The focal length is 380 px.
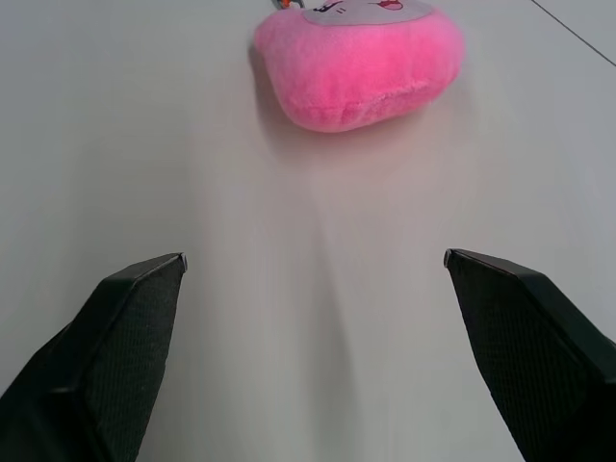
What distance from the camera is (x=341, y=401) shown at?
0.153m

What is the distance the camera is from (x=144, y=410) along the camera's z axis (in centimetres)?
7.4

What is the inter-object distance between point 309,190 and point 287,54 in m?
0.064

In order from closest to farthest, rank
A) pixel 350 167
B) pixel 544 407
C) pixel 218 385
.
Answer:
pixel 544 407 → pixel 218 385 → pixel 350 167

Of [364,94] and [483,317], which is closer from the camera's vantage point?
[483,317]

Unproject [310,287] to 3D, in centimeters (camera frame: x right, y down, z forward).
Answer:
(0.4, 2.5, 17.1)

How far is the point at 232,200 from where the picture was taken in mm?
186

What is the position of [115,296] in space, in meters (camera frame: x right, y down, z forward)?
(-0.033, 0.012, 0.068)

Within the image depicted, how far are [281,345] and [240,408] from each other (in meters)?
0.029

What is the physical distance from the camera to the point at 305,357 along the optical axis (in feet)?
0.518

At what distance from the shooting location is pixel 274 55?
17.9cm

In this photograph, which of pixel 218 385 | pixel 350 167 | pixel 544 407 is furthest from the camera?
pixel 350 167

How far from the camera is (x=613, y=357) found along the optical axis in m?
0.056

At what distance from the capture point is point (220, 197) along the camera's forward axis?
0.608 feet

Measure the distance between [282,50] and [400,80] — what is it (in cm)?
5.6

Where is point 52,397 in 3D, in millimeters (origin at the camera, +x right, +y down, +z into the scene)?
(-36, 24, 53)

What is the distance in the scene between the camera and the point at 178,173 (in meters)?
0.188

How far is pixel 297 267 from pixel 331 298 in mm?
21

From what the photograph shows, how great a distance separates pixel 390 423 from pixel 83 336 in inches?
5.16

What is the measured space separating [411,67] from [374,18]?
27 millimetres

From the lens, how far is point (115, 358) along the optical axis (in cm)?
6.3

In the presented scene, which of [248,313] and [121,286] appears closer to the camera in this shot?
[121,286]

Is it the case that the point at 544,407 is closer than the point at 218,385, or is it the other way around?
the point at 544,407
